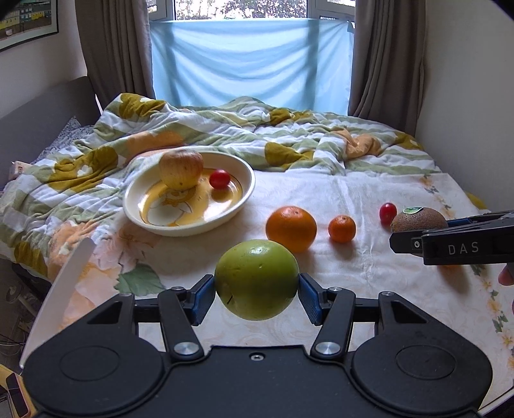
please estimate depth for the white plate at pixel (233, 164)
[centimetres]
37.9
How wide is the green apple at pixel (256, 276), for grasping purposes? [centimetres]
4.6
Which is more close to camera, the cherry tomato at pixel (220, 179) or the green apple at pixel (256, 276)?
green apple
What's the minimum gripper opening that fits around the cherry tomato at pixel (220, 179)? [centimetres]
3.0
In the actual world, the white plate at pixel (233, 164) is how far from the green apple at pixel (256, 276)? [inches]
11.4
